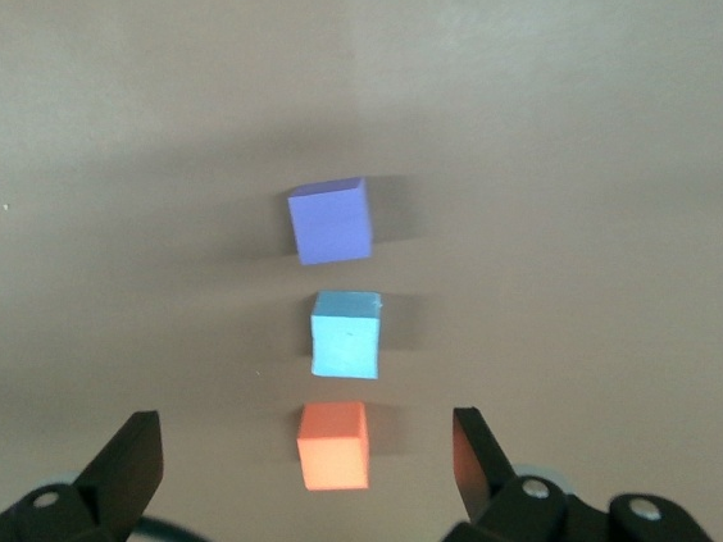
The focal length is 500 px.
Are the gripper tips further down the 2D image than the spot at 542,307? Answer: yes
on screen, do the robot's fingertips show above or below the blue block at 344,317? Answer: below
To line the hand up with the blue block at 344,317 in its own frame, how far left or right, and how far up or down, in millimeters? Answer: 17 right, 45 down
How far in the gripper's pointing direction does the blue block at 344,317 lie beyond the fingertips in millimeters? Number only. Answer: 278
